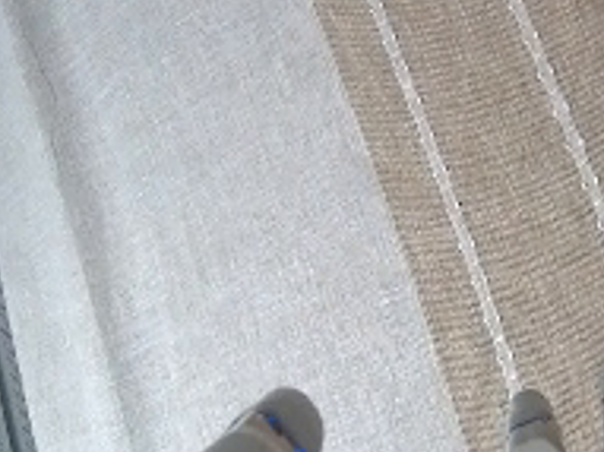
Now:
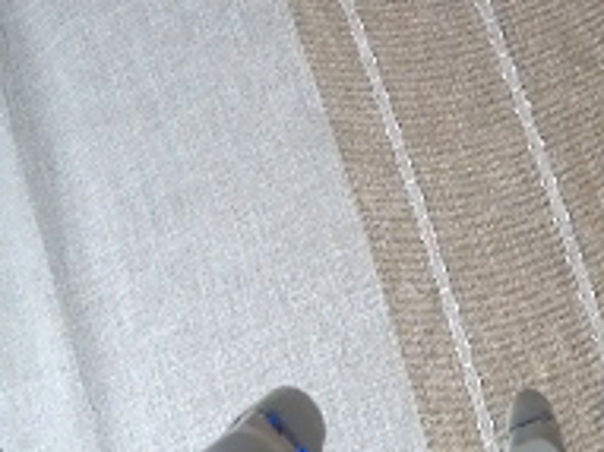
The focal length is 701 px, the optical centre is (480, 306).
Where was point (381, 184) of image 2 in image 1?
[428, 228]
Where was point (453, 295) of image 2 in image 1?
[507, 342]
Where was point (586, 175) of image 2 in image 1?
out of view
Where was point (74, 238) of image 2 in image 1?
[120, 291]
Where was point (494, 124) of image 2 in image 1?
[546, 164]
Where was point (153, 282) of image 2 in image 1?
[198, 335]
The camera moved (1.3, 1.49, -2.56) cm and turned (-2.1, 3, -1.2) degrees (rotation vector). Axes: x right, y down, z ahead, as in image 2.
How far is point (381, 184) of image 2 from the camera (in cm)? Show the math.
Same point in image 1: (428, 228)
Lens distortion: small, but non-square pixels can throw off triangulation
Depth ~ 56.7 cm
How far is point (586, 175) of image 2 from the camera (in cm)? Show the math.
Same point in image 1: out of view, so can't triangulate
Depth ~ 52.1 cm
